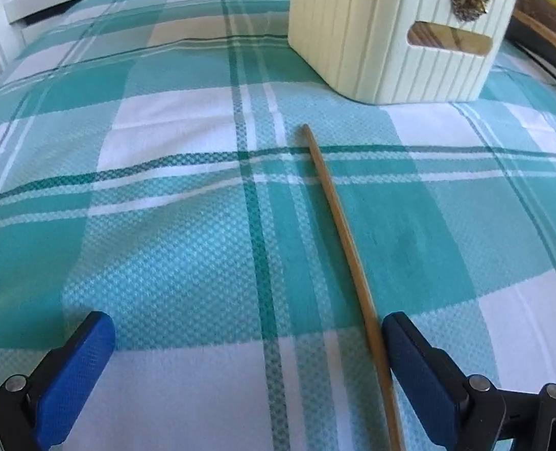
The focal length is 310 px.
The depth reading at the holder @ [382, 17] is 14.8 centimeters.
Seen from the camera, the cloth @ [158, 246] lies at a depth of 12.4 centimeters.
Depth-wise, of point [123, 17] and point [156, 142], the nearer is point [156, 142].
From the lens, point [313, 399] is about 9.7 centimeters away.
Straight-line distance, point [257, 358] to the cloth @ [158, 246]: 6.1 centimeters.
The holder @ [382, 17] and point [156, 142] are 15.2 centimeters apart.
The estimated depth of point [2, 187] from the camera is 13.7 centimeters.
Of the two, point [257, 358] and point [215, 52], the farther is point [215, 52].
